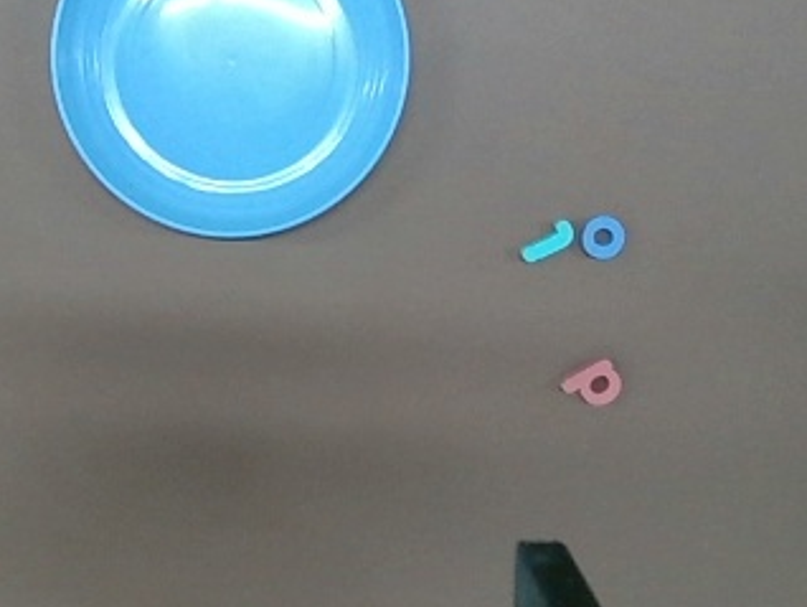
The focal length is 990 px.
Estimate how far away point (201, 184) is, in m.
0.56
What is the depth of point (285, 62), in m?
0.56
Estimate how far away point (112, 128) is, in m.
0.56
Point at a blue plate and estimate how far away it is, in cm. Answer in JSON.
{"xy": [227, 41], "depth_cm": 55.8}
